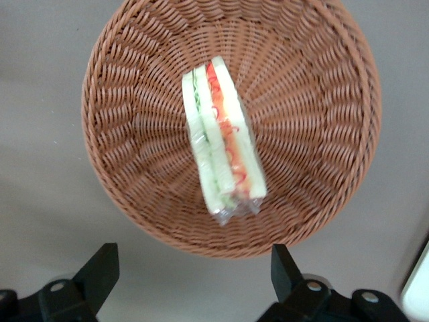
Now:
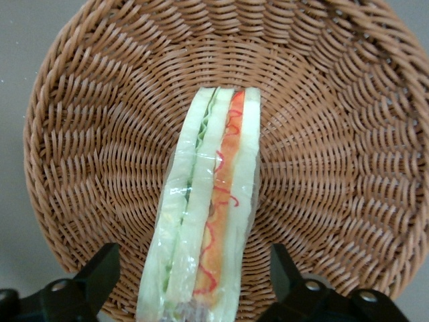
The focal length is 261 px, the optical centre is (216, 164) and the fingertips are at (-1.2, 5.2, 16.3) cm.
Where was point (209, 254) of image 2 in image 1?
[234, 163]
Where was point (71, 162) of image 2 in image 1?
[126, 168]
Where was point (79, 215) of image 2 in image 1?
[148, 200]
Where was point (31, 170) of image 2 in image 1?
[106, 183]
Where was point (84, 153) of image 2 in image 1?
[130, 159]
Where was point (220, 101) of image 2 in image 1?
[199, 76]
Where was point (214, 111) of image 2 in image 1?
[199, 84]
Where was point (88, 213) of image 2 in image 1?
[153, 197]
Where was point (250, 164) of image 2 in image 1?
[235, 102]
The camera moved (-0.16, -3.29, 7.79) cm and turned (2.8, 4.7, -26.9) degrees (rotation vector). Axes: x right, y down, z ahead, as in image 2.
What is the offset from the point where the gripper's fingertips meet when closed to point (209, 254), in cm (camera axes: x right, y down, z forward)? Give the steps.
Same point in image 1: (234, 163)
Lens distortion: small
With the camera's turn undone = (234, 163) rotated by (-2.8, -4.7, 26.9) degrees = (209, 179)
Disparity in y = 179 − 254 = -75 px
Pixels from centre = 179 − 164 = 15 px
Depth = (focal length × move down − pixels from centre × move ahead) / disparity = (261 × (-3.29) − 15 × 7.79) / (-75) = (-858.69 − 116.85) / (-75) = -975.54 / (-75) = 13.0 cm
Right of the camera = (x − centre x) × depth / focal length = (209 − 216) × 13.0 / 261 = -0.3 cm
Down from the camera = (y − centre y) × depth / focal length = (254 − 164) × 13.0 / 261 = 4.5 cm
From the fingertips = (right, down, depth) − fingertips = (-0.3, 4.5, 13.0) − (-1.2, 5.2, 16.3) = (0.9, -0.7, -3.3) cm
Between the fingers? maybe
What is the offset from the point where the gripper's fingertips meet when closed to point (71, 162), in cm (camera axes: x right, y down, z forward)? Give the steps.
Same point in image 1: (126, 168)
Lens distortion: small
With the camera's turn undone = (126, 168) rotated by (-2.8, -4.7, 26.9) degrees = (108, 133)
Disparity in x = 108 − 71 = 37 px
Pixels from centre = 108 − 216 = -108 px
Depth = (focal length × move right − pixels from centre × move ahead) / disparity = (261 × (-0.16) − (-108) × 7.79) / 37 = (-41.76 − (-841.32)) / 37 = 799.56 / 37 = 21.6 cm
Right of the camera = (x − centre x) × depth / focal length = (71 − 216) × 21.6 / 261 = -12.0 cm
Down from the camera = (y − centre y) × depth / focal length = (162 − 164) × 21.6 / 261 = -0.2 cm
From the fingertips = (right, down, depth) − fingertips = (-12.0, -0.2, 21.6) − (-1.2, 5.2, 16.3) = (-10.8, -5.4, 5.3) cm
Between the fingers? no
